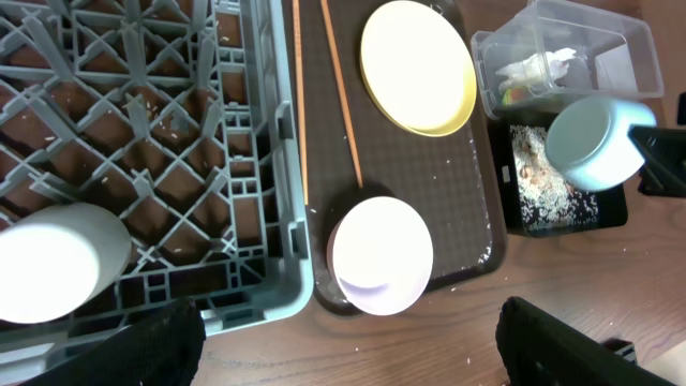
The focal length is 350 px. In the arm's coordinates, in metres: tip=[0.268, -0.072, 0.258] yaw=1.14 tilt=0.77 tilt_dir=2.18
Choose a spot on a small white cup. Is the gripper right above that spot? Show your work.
Small white cup: pixel (65, 247)
Going straight down, the gripper lands at: (219, 275)
Error right in the image: about -0.097 m
Error up in the image: about 0.020 m
Image right, in the arm's axes = (cos(yaw), sin(yaw)) = (cos(1.14), sin(1.14)) = (0.418, 0.909)
Image up, in the arm's axes = (-sin(yaw), cos(yaw)) = (-0.909, 0.418)
Move = error right * image right + error up * image up = -0.097 * (0.418, 0.909) + 0.020 * (-0.909, 0.418) = (-0.059, -0.080) m
Goal = tip + move = (0.268, -0.072) + (-0.059, -0.080) = (0.209, -0.152) m
Length of the move = sqrt((-0.059)^2 + (-0.080)^2) = 0.099 m
Lined up (within 0.02 m)? 0.099 >= 0.02, so no
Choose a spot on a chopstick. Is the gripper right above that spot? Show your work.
Chopstick: pixel (334, 53)
Going straight down, the gripper lands at: (219, 275)
Error right in the image: about 0.110 m
Error up in the image: about 0.258 m
Image right, in the arm's axes = (cos(yaw), sin(yaw)) = (cos(1.14), sin(1.14)) = (0.418, 0.909)
Image up, in the arm's axes = (-sin(yaw), cos(yaw)) = (-0.909, 0.418)
Move = error right * image right + error up * image up = 0.110 * (0.418, 0.909) + 0.258 * (-0.909, 0.418) = (-0.189, 0.208) m
Goal = tip + move = (0.268, -0.072) + (-0.189, 0.208) = (0.079, 0.136) m
Length of the move = sqrt((-0.189)^2 + 0.208^2) = 0.281 m
Lined up (within 0.02 m)? 0.281 >= 0.02, so no
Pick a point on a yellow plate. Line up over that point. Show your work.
Yellow plate: pixel (415, 59)
Going straight down, the gripper lands at: (219, 275)
Error right in the image: about 0.229 m
Error up in the image: about 0.282 m
Image right, in the arm's axes = (cos(yaw), sin(yaw)) = (cos(1.14), sin(1.14)) = (0.418, 0.909)
Image up, in the arm's axes = (-sin(yaw), cos(yaw)) = (-0.909, 0.418)
Move = error right * image right + error up * image up = 0.229 * (0.418, 0.909) + 0.282 * (-0.909, 0.418) = (-0.161, 0.326) m
Goal = tip + move = (0.268, -0.072) + (-0.161, 0.326) = (0.107, 0.254) m
Length of the move = sqrt((-0.161)^2 + 0.326^2) = 0.364 m
Lined up before the move (within 0.02 m)? 0.364 >= 0.02, so no
